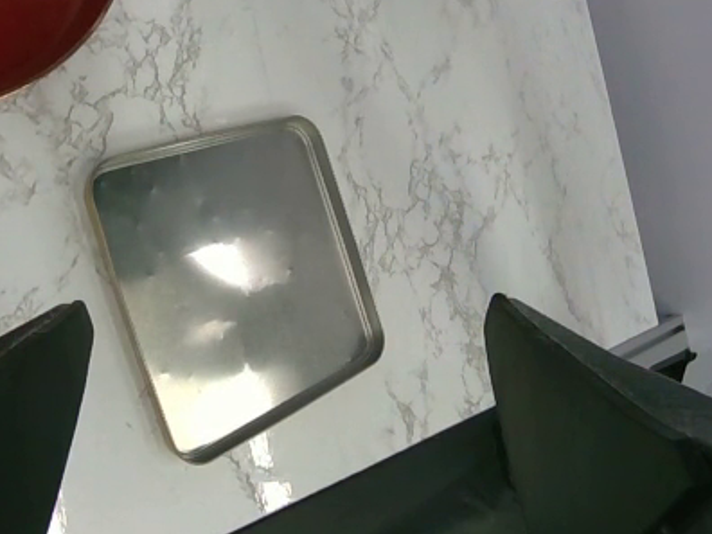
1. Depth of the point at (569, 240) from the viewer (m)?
0.74 m
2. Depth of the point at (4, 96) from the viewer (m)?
0.33 m
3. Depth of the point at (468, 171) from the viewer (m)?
0.64 m
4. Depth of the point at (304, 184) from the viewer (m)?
0.50 m
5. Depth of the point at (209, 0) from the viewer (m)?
0.46 m
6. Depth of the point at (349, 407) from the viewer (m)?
0.51 m
